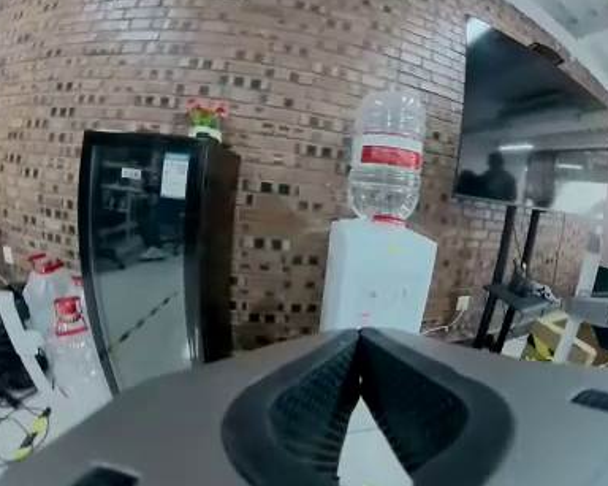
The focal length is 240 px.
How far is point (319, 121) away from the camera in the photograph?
97.8 centimetres

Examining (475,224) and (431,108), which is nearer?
(431,108)

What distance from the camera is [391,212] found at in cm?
73.7

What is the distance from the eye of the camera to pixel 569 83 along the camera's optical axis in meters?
0.553

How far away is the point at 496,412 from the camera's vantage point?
5.0 centimetres

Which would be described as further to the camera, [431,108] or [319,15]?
[431,108]

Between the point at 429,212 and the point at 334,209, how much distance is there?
517mm

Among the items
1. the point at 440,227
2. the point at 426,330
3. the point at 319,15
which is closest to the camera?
the point at 319,15

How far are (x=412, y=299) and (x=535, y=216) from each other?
92.4 cm

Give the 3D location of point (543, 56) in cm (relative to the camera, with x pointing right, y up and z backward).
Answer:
(117.1, 93.8, -57.7)

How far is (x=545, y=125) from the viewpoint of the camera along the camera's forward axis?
24.53 inches

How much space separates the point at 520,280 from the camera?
0.822 m

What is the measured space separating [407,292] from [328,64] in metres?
1.029

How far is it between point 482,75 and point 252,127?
96.3 cm

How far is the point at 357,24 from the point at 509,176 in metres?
1.020

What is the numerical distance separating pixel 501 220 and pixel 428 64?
107.5cm

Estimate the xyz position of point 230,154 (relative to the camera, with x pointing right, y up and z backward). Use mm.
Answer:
(-267, 301, -812)

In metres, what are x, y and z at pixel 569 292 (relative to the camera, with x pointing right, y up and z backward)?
(2.549, -0.635, -1.472)

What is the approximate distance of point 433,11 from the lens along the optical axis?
0.821m

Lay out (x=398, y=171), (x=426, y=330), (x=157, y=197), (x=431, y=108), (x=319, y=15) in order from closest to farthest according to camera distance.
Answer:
(x=157, y=197) < (x=398, y=171) < (x=319, y=15) < (x=431, y=108) < (x=426, y=330)

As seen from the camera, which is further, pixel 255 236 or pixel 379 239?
pixel 255 236

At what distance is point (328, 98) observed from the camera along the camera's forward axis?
95.2 cm

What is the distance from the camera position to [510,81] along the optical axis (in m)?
0.577
